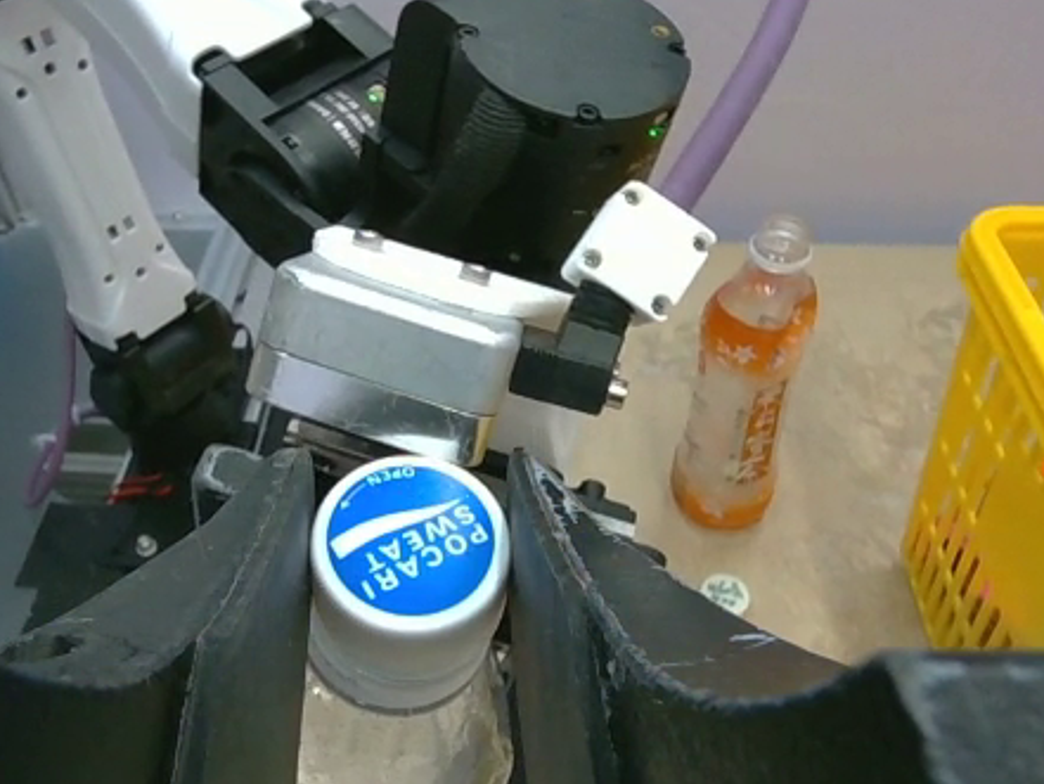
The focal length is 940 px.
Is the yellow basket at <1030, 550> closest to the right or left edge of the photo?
Right.
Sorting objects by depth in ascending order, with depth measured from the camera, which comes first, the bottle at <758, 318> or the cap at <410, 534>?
The cap.
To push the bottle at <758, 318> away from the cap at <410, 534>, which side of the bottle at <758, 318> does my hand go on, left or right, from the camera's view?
Left.
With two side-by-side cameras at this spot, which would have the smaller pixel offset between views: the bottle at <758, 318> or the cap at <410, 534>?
The bottle.
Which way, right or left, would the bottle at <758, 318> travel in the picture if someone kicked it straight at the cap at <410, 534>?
Left.
